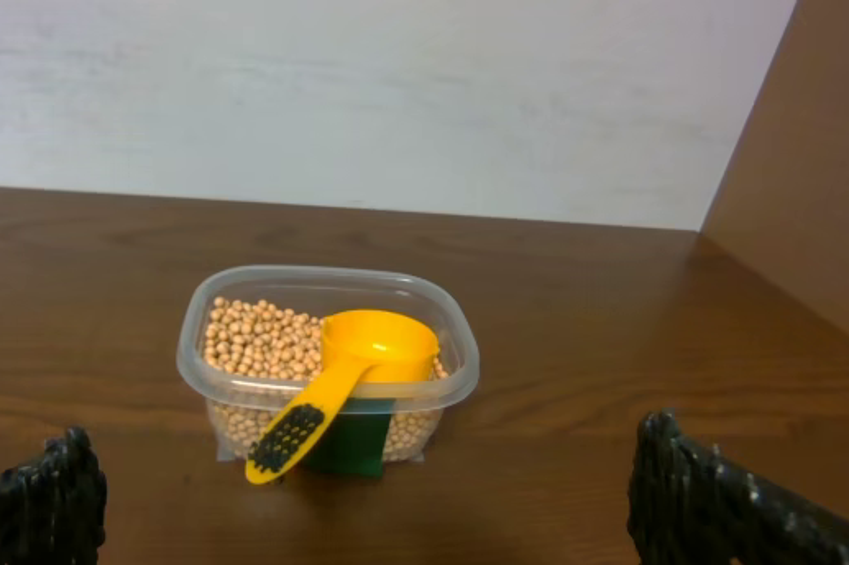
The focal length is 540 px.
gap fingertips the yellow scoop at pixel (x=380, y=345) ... 8 in.
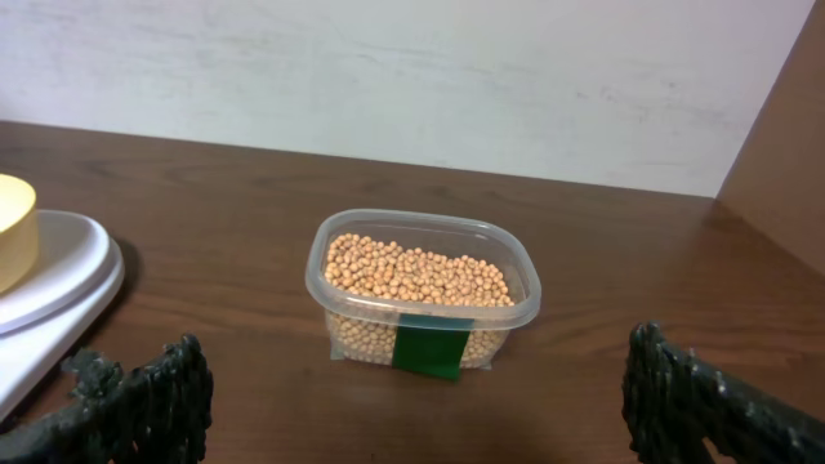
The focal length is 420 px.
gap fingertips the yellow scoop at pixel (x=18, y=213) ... 12 in.
